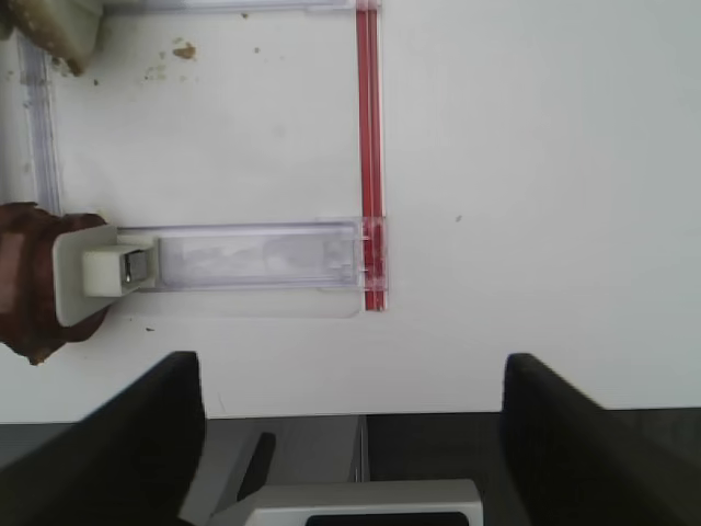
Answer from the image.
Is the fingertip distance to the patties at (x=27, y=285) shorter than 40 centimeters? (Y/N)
Y

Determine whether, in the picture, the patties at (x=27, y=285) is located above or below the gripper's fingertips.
above

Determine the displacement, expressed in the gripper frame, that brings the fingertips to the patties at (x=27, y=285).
left by 13.1 centimeters / down by 2.1 centimeters / forward by 9.9 centimeters

